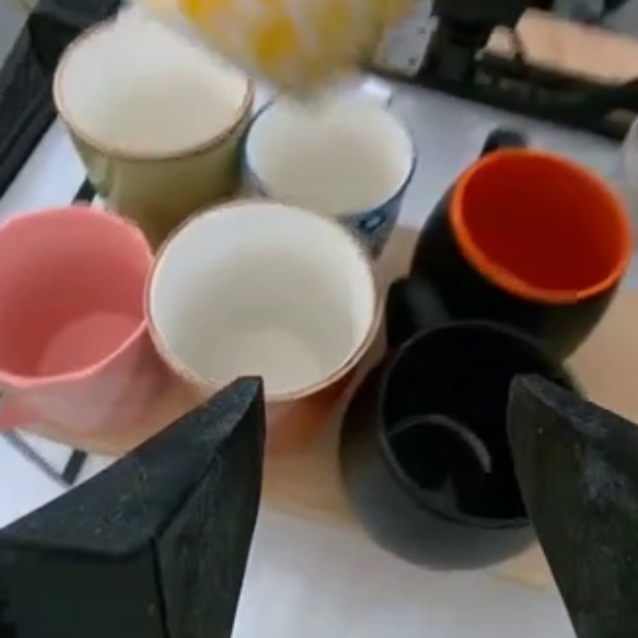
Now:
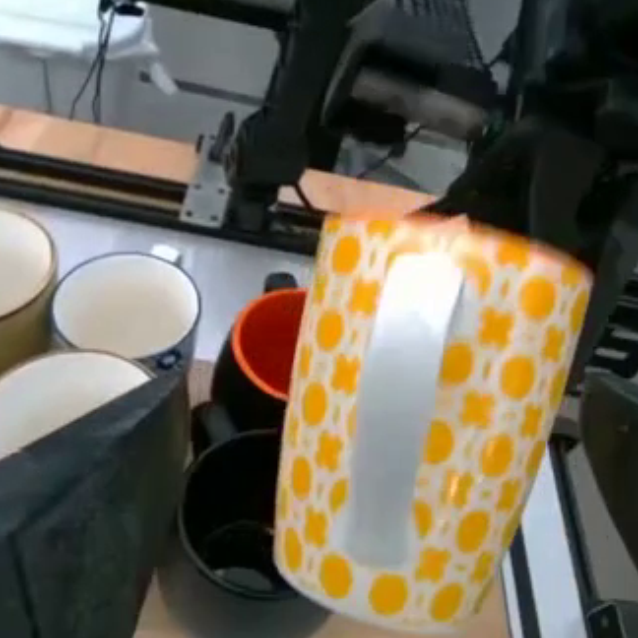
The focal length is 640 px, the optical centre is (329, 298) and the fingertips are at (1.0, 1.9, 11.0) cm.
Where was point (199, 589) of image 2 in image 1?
[384, 492]
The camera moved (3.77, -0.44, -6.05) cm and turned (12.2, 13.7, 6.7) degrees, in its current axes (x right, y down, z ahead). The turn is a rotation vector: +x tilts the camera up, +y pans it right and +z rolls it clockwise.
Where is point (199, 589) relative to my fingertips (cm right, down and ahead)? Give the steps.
In image 1: (384, 492)
Lens distortion: small
With the camera's turn undone = (384, 492) rotated by (-12.2, -13.7, -6.7) degrees = (261, 656)
Shift in y = 656 - 589 = 67 px
Pixels from centre = 656 - 298 = 358 px
Depth = (focal length · move down - pixels from centre · move ahead) / shift = (640 · (-0.44) - 358 · (-6.05)) / 67 = (-281.6 - (-2165.9)) / 67 = 1884.3 / 67 = 28.1 cm
Right of the camera = (x - centre x) · depth / focal length = (199 - 329) · 28.1 / 640 = -5.7 cm
Down from the camera = (y - centre y) · depth / focal length = (589 - 298) · 28.1 / 640 = 12.8 cm
From the fingertips = (right, down, depth) - fingertips = (-5.7, 12.8, 28.1) - (1.0, 1.9, 11.0) = (-6.7, 10.9, 17.1) cm
Would the fingertips close on that exact spot? no
